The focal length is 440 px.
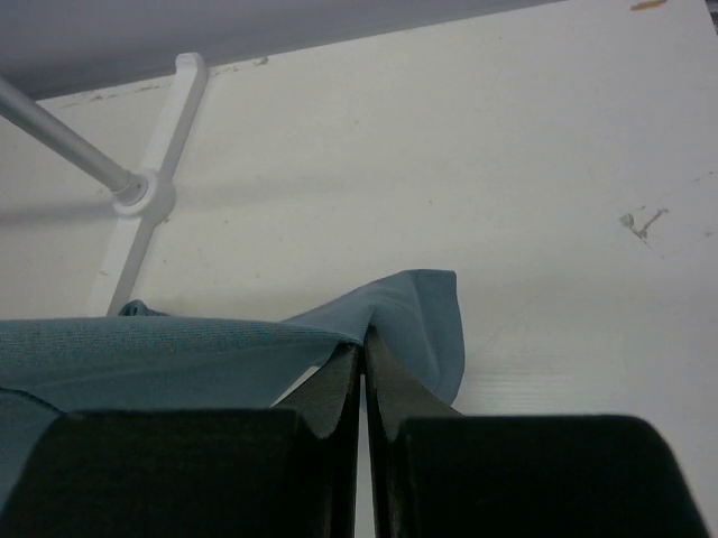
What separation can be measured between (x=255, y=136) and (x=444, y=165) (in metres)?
0.209

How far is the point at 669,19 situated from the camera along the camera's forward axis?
1.331 ft

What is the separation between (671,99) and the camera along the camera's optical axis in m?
0.376

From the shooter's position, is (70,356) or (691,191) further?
(691,191)

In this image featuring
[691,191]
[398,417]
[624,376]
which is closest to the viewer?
[398,417]

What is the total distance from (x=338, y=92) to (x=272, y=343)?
1.302ft

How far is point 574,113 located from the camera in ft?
1.289

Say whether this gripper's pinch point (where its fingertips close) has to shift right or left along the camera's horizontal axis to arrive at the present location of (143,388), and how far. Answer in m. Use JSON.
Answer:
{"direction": "left", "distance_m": 0.067}

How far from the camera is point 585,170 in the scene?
37.1 centimetres

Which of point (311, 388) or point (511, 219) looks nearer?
point (311, 388)

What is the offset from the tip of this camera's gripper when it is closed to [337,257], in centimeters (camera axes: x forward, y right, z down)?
(24.7, -2.6, -3.5)

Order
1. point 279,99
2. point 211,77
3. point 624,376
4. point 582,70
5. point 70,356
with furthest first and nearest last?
point 211,77, point 279,99, point 582,70, point 624,376, point 70,356

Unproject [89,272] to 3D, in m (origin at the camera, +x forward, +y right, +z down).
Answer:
(0.458, -0.292, -0.003)

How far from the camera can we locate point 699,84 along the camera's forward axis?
0.375 meters

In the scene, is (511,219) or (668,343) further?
(511,219)

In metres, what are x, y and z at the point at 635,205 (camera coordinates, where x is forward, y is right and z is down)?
(0.351, 0.215, -0.056)

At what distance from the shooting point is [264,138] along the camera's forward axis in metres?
0.468

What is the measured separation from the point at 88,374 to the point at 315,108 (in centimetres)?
40.3

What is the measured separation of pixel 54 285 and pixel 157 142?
0.614 feet

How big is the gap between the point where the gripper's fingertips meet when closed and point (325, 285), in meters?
0.243

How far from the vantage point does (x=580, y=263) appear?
345 mm

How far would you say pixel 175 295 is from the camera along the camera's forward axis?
423 millimetres

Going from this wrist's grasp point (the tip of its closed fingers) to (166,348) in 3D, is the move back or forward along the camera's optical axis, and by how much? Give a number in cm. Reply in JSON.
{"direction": "back", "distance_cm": 2.5}

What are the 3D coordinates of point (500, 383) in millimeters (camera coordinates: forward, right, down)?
(326, 99, 80)

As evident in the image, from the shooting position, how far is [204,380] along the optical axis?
141mm

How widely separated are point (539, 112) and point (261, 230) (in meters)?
0.281

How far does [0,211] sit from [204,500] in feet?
2.176
